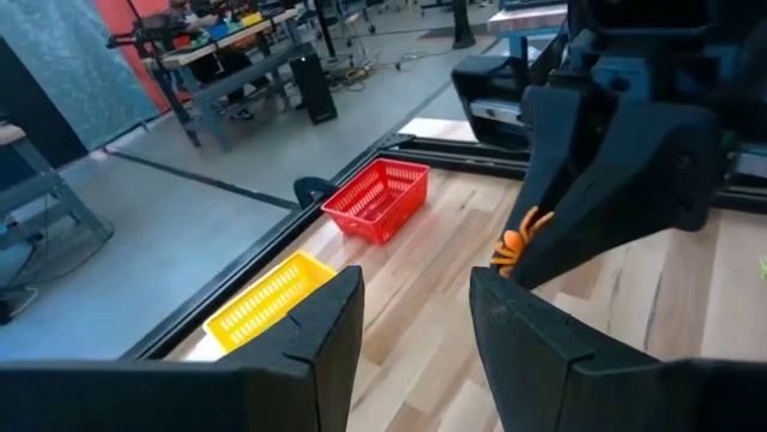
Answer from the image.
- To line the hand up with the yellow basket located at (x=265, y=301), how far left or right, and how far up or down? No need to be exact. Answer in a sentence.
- That's 168 millimetres to the left and 218 millimetres down.
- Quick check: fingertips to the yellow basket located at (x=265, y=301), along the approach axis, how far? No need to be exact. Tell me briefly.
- 340 millimetres from the fingertips.
